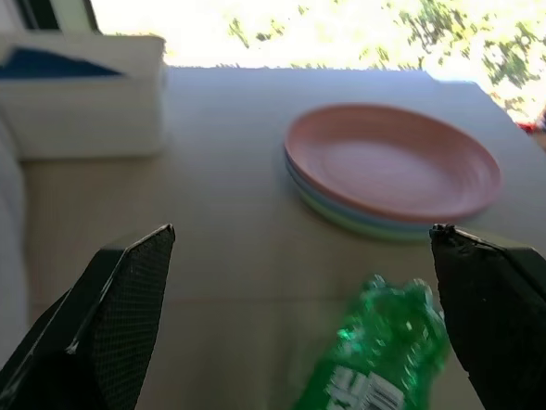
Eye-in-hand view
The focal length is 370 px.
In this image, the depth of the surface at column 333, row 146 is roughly 15.7 inches.
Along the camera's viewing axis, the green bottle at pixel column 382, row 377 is 7.3 inches out.
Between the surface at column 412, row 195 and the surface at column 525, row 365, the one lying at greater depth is the surface at column 412, row 195.
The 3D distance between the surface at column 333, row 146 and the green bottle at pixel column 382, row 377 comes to 10.3 inches.
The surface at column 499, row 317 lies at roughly 2.8 inches from the camera.
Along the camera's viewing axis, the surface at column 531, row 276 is 2.7 inches out.
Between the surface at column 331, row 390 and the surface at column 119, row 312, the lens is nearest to the surface at column 119, row 312.
